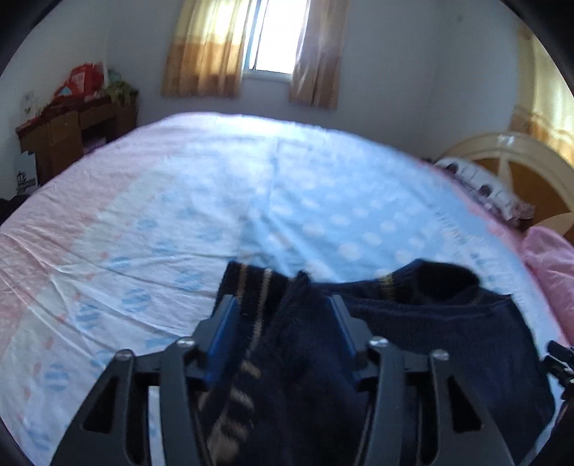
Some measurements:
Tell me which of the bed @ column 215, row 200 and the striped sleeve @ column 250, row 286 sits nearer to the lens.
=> the striped sleeve
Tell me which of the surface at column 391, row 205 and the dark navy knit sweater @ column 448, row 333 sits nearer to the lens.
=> the dark navy knit sweater @ column 448, row 333
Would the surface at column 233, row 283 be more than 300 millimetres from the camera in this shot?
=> no
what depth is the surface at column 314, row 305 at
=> 15.8 centimetres
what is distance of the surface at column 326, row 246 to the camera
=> 27.5 centimetres
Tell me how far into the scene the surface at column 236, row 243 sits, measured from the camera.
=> 25.2 centimetres
